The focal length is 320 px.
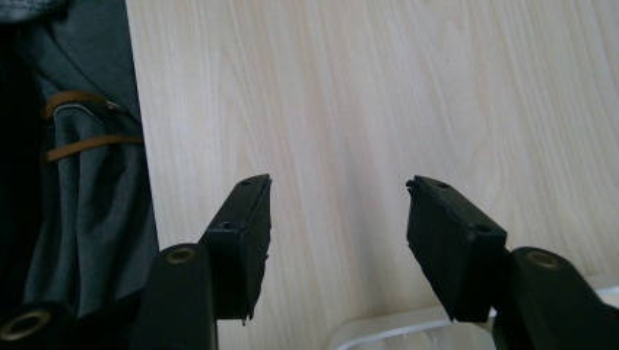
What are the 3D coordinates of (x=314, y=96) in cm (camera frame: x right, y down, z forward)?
(0.5, -6.1, 24.3)

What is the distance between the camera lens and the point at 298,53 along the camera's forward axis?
247 millimetres

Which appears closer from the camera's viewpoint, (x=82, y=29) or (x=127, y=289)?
(x=127, y=289)

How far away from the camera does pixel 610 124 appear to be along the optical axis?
24.4 cm

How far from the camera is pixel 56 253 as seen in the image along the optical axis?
0.293m

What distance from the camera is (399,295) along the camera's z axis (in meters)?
0.226

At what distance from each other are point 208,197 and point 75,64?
0.811 feet

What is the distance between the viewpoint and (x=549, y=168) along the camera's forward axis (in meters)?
0.239

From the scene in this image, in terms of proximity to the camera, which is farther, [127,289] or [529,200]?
[127,289]

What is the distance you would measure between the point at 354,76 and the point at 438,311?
175 mm

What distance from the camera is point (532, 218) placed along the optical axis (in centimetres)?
23.4

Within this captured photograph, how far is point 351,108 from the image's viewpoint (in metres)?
0.242

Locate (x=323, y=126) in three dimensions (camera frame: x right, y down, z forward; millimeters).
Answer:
(11, -38, 240)

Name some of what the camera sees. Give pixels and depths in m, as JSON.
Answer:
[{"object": "white bin", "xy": [394, 327], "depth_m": 0.177}]

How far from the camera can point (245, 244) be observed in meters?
0.074

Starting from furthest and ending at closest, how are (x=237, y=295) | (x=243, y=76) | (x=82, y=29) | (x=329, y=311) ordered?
(x=82, y=29), (x=243, y=76), (x=329, y=311), (x=237, y=295)

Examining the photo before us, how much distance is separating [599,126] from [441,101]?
12.4 cm

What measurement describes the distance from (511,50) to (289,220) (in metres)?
0.220
